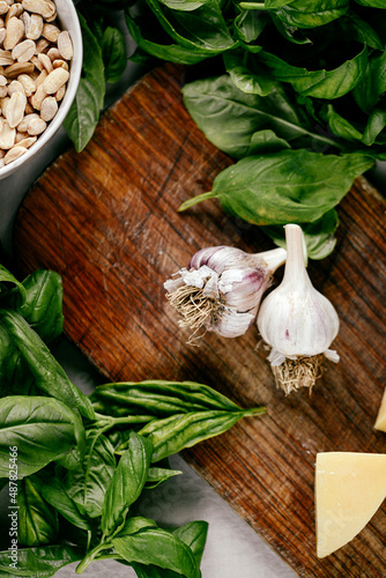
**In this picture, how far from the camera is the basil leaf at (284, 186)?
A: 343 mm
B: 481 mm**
B

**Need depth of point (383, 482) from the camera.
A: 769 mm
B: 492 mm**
B

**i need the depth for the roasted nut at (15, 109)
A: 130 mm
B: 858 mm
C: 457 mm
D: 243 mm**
C

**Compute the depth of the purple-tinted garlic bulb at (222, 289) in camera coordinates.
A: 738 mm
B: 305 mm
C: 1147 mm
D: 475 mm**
D

